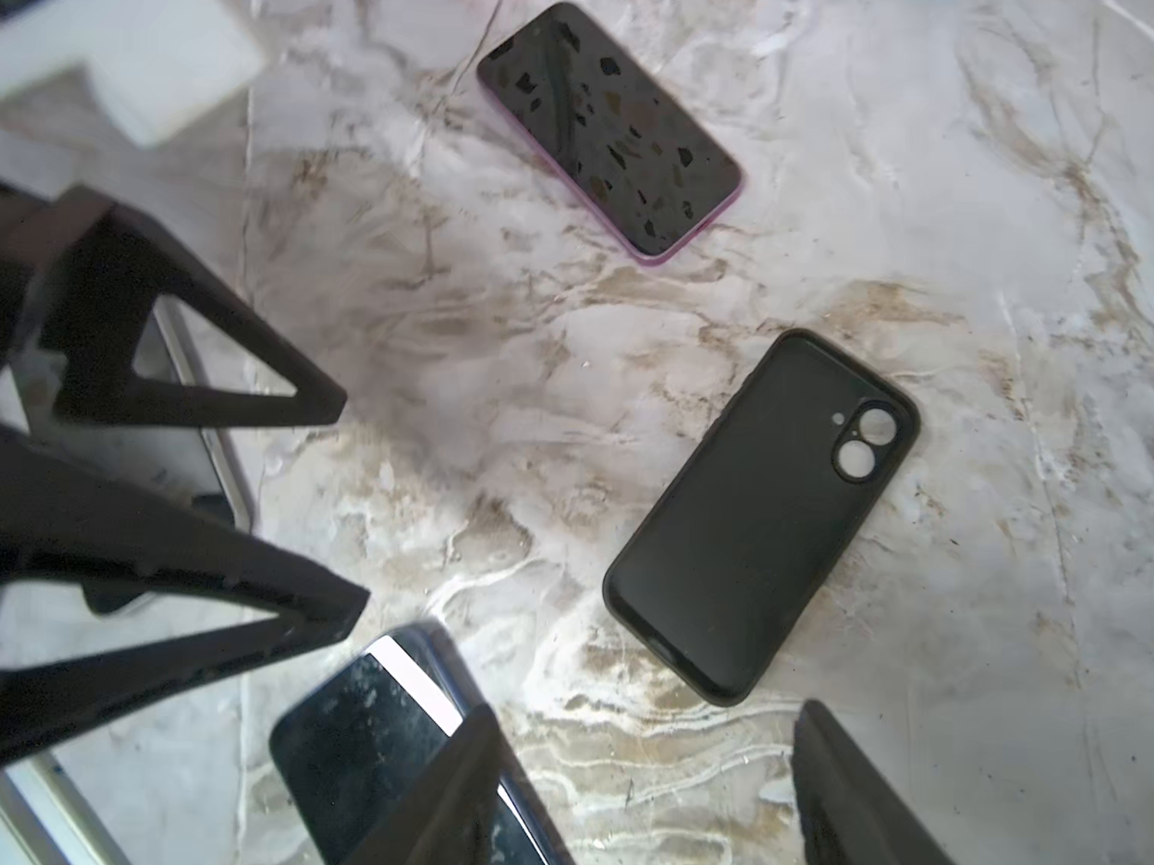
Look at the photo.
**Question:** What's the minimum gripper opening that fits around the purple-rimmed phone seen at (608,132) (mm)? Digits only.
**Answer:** 72

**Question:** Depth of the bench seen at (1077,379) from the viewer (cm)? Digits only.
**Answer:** 24.2

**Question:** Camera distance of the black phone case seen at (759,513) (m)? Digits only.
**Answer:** 0.230

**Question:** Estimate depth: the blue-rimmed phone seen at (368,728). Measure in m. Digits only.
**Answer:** 0.207

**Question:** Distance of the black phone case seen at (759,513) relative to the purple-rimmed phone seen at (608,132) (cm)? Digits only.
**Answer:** 19.6

